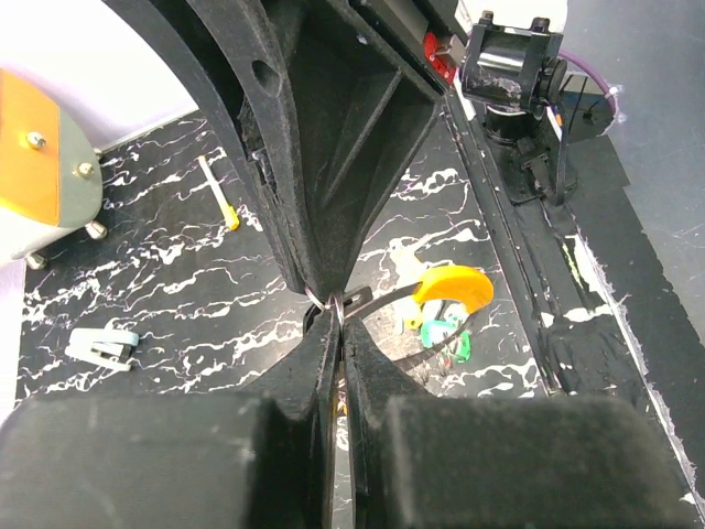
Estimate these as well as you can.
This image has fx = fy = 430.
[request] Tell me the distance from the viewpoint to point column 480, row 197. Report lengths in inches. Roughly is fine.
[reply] roughly 19 inches
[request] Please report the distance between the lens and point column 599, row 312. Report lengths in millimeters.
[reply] roughly 413 millimeters
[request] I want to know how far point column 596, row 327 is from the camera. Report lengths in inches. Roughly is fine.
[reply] roughly 16 inches
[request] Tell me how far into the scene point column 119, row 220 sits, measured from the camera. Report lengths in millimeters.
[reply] roughly 663 millimeters
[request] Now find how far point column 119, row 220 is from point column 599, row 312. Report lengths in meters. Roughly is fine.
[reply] roughly 0.65 meters
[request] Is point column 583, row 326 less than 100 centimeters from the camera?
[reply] yes
